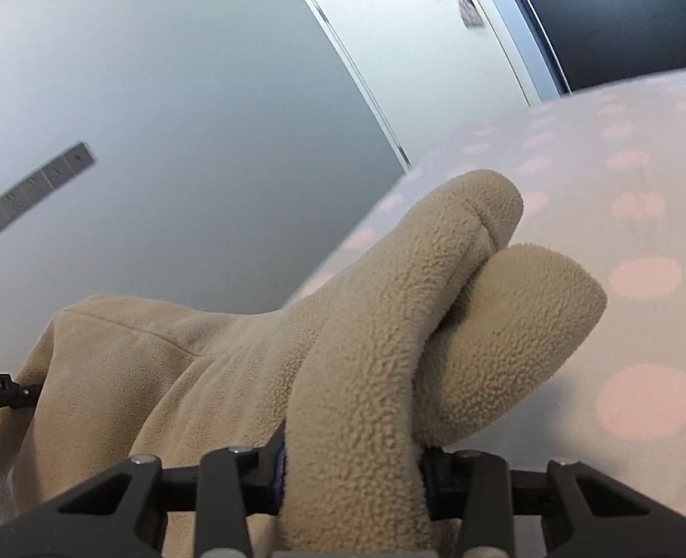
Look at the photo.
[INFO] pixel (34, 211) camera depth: 106.2 centimetres.
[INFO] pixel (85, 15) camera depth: 118.1 centimetres.
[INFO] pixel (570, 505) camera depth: 6.6 centimetres.
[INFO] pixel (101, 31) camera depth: 122.9 centimetres.
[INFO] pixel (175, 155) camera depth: 141.9 centimetres.
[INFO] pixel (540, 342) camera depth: 10.6 centimetres.
